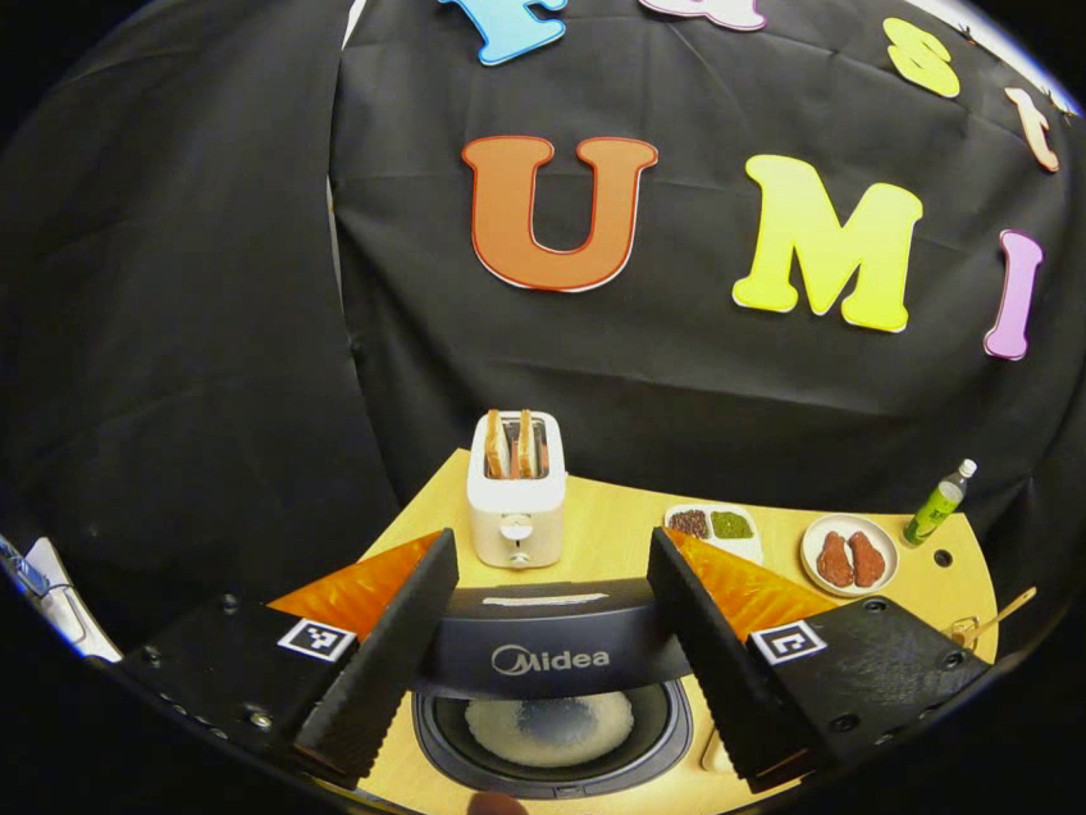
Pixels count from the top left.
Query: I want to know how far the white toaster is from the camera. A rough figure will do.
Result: 42 cm.
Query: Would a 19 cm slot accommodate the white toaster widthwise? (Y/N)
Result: Y.
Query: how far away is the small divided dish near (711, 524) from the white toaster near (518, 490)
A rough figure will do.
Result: 33 cm.
